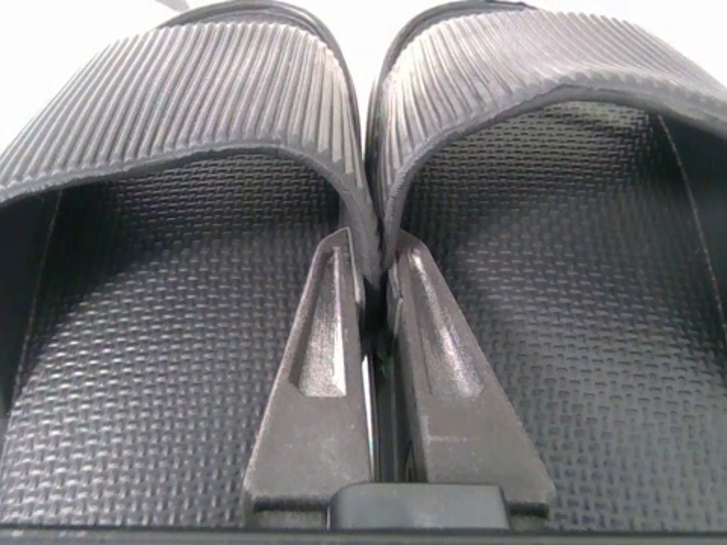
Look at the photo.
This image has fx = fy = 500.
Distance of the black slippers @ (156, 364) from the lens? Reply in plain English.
0.120 metres, roughly.
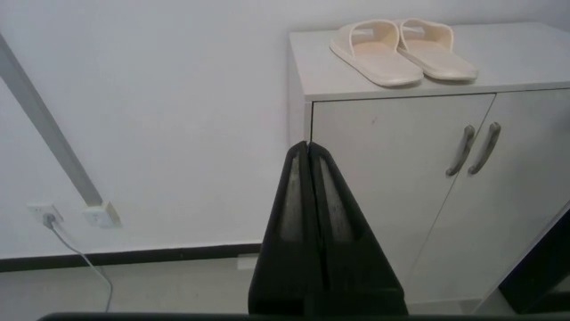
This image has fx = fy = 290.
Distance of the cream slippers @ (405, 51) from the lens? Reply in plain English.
0.452 metres, roughly.
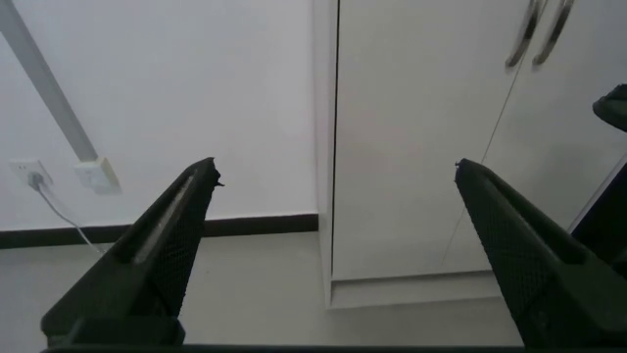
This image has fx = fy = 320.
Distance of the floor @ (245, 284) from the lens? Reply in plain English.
0.905 metres, roughly.
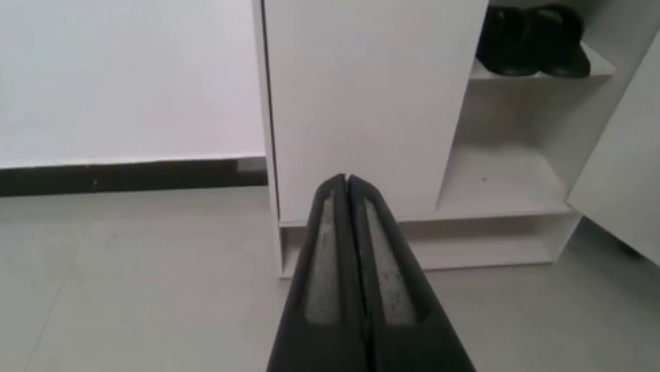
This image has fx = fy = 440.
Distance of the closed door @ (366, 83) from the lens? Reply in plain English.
0.566 metres, roughly.
